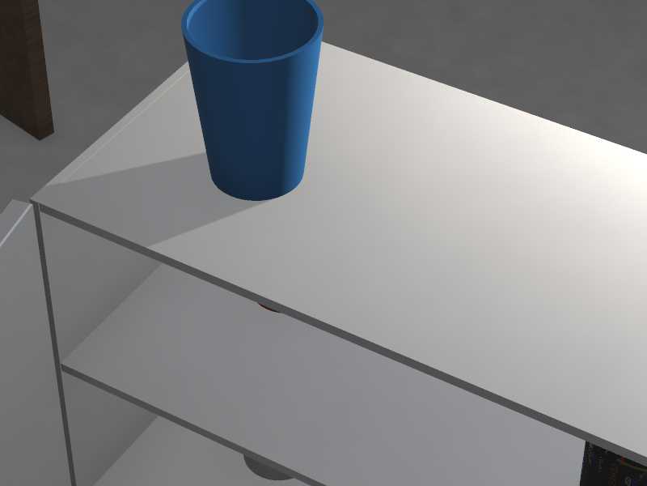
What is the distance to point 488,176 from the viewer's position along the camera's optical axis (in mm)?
1084

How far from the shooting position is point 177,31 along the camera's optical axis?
10.704 feet

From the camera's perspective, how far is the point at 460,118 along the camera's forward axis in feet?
3.699

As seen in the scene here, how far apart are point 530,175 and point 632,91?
209.1 centimetres

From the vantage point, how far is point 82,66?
317.9cm

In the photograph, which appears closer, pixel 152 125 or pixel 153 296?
pixel 152 125

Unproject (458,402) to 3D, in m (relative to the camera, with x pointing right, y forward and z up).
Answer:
(0.084, 1.125, -0.099)

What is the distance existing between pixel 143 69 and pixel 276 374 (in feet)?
6.842

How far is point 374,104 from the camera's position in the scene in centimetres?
113.9

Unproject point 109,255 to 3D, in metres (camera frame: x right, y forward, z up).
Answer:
(-0.137, 1.159, -0.008)

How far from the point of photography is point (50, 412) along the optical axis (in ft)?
3.819

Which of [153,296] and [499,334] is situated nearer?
[499,334]

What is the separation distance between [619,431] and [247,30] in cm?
32.5

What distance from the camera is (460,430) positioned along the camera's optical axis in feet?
3.634

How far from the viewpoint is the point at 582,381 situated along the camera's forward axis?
3.127 feet

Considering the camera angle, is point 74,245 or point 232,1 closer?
point 232,1

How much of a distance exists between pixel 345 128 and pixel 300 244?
0.113 m
